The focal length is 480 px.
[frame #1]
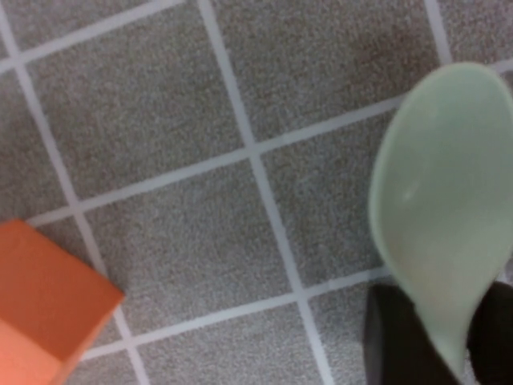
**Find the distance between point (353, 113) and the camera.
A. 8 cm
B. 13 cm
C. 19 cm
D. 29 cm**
B

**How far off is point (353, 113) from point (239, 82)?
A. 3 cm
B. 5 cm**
A

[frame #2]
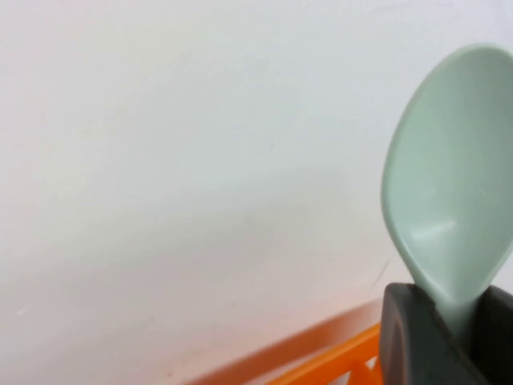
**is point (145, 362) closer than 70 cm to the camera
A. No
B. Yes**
B

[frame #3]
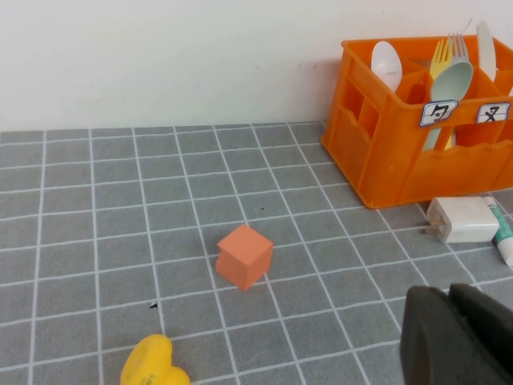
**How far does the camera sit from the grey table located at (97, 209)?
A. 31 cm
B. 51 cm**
B

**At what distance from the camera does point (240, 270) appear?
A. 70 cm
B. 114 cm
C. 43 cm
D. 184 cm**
C

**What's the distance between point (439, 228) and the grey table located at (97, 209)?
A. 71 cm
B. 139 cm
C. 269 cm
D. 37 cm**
D

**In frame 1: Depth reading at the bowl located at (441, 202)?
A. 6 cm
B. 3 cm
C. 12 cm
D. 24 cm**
C

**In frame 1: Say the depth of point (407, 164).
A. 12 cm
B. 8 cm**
A

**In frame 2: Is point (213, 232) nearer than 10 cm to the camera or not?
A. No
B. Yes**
A

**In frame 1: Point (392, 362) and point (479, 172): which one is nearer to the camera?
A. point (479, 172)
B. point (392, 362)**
B

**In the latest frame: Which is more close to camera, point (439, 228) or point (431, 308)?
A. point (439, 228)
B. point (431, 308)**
B

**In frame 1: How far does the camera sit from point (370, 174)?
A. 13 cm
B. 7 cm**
A

